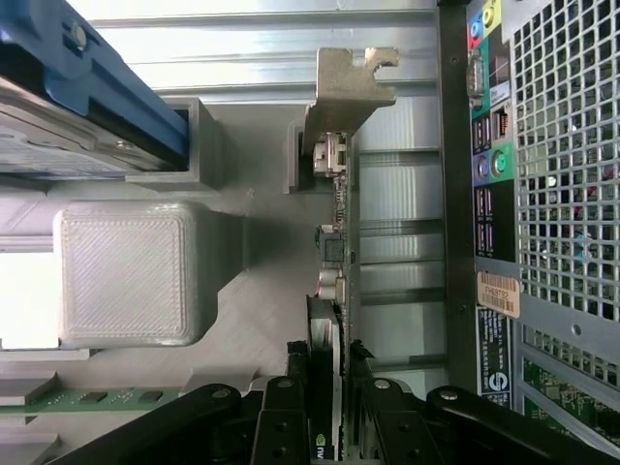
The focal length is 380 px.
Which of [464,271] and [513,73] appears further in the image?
[464,271]

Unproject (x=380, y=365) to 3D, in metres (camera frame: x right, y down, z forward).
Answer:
(0.041, 0.075, 0.222)

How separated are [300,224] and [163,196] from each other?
0.254 feet

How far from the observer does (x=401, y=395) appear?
0.100 m

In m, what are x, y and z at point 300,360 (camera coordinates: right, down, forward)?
(-0.003, 0.042, 0.128)

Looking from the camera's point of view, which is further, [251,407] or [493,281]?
[493,281]

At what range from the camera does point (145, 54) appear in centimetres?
21.3

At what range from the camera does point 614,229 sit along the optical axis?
0.116 metres

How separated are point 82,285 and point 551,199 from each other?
6.11 inches

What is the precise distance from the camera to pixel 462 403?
3.79 inches

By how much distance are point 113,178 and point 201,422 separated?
15.4 cm

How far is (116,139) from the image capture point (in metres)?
0.116

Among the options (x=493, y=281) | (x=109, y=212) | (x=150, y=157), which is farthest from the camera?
(x=493, y=281)

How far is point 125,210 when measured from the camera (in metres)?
0.072

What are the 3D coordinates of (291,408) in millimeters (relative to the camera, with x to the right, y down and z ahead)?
(-4, 41, 91)

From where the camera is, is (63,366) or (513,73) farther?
(63,366)

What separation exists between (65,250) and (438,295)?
19.7cm

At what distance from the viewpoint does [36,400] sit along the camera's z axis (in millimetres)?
193

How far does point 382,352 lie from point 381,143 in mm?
121

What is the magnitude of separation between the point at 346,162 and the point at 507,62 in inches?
3.78

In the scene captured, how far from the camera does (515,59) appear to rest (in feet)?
0.526

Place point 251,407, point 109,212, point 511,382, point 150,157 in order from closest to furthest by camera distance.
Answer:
point 109,212, point 251,407, point 150,157, point 511,382

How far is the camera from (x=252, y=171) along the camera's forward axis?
21.2 cm
